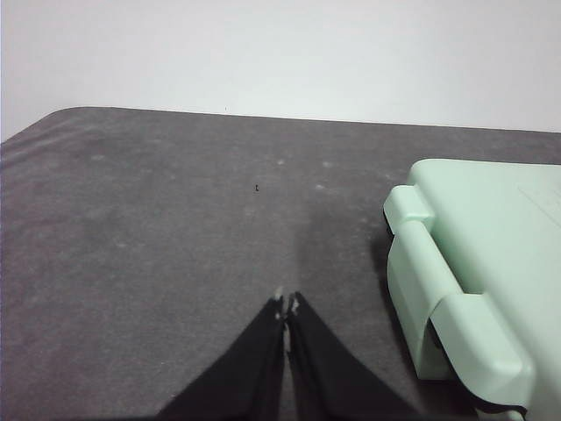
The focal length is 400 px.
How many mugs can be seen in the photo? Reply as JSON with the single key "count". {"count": 0}
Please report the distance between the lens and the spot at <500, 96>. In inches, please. The spot at <500, 96> appears at a camera distance of 27.4 inches.
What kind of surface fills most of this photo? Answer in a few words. A dark grey tabletop
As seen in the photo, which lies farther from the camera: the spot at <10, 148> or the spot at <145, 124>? Measured from the camera, the farther of the spot at <10, 148> and the spot at <145, 124> is the spot at <145, 124>.
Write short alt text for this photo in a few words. Pale green object on a dark grey surface
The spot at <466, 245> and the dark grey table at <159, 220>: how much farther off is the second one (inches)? The front-to-back separation from the spot at <466, 245> back to the dark grey table at <159, 220> is 6.2 inches.
